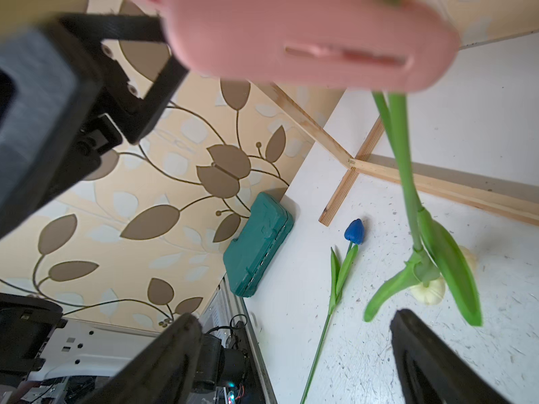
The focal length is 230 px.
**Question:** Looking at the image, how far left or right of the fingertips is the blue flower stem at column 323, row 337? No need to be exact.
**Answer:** 5 cm to the right

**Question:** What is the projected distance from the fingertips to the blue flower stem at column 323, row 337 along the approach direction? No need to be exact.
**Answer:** about 19 cm

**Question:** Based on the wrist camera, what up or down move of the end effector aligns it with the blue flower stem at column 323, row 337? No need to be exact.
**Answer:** 29 cm down

